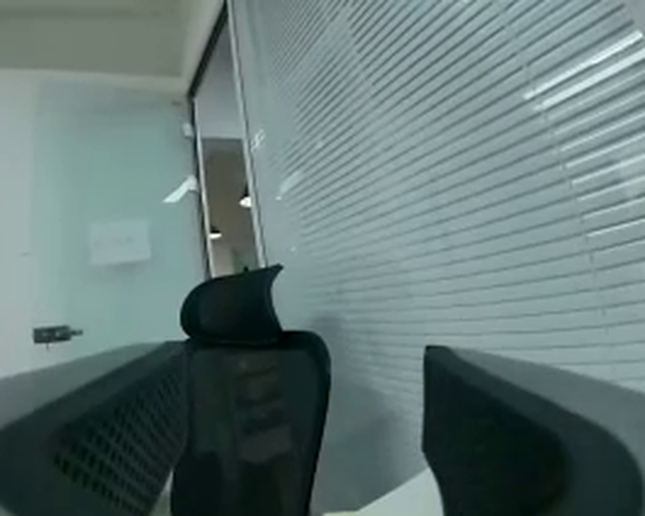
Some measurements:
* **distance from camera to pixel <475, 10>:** 43 cm
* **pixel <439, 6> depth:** 47 cm
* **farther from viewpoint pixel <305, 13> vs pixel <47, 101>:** pixel <47, 101>
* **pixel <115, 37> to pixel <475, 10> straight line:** 233 cm
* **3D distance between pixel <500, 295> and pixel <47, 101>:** 213 cm
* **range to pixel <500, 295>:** 49 cm
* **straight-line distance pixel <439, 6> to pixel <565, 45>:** 23 cm
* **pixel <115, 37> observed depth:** 184 cm
